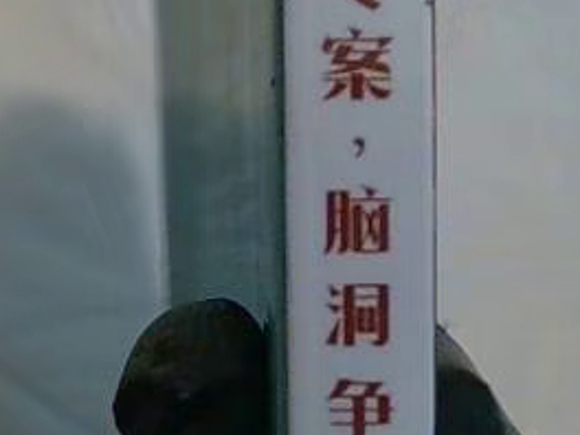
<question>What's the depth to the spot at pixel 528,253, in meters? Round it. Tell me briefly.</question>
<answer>Around 0.33 m.</answer>
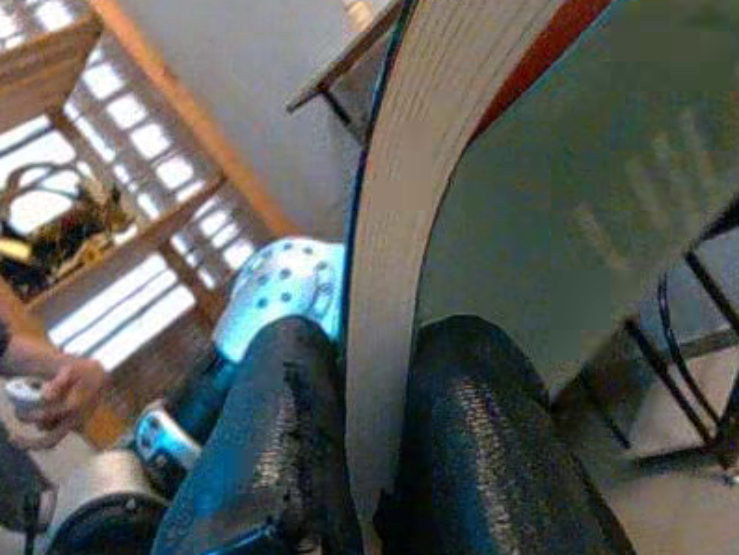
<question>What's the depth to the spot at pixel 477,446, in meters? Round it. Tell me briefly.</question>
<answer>Around 0.07 m.</answer>
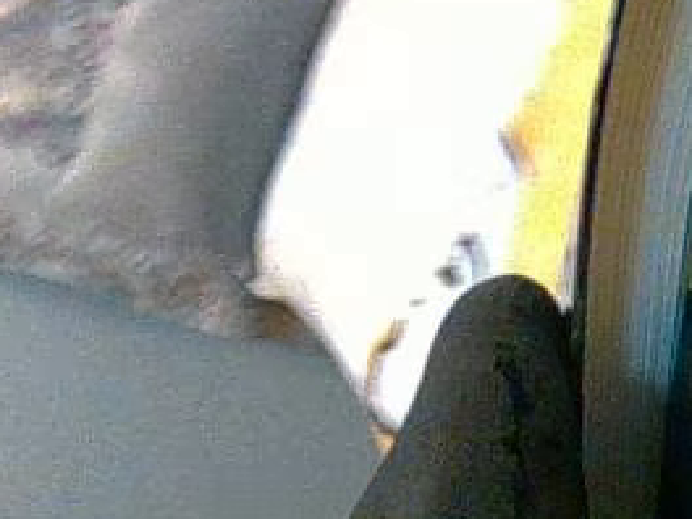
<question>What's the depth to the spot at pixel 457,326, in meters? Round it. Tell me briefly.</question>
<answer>Around 0.08 m.</answer>
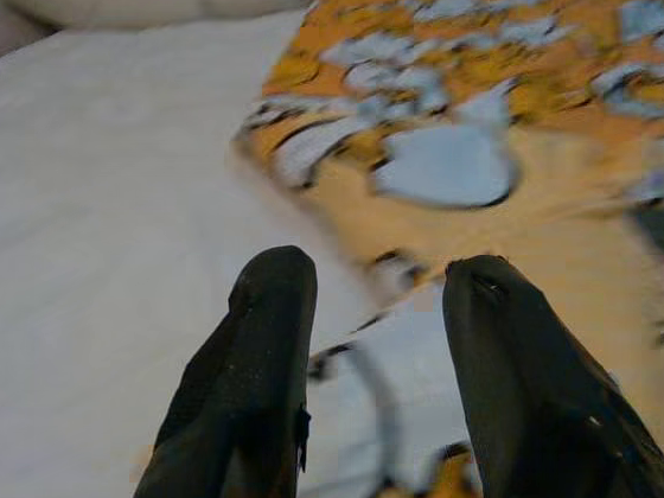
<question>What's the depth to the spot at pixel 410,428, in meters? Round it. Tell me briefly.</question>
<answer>Around 0.25 m.</answer>
